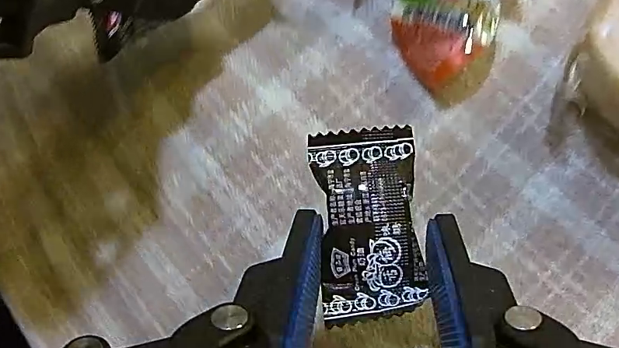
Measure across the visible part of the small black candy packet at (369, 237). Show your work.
Actual size ≈ 4.9 cm
Endpoints: (359, 129), (377, 318)
Apparent size = √((377 - 359)² + (318 - 129)²) = 190 px
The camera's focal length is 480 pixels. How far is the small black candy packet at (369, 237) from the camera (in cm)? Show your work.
Depth = focal length · actual size / apparent size = 480 · 4.9 / 190 = 12.4 cm
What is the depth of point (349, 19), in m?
0.187
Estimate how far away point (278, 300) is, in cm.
8.3
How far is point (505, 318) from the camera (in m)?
0.076
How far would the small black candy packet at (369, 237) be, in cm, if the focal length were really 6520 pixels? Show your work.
Depth = focal length · actual size / apparent size = 6520 · 4.9 / 190 = 168.1 cm
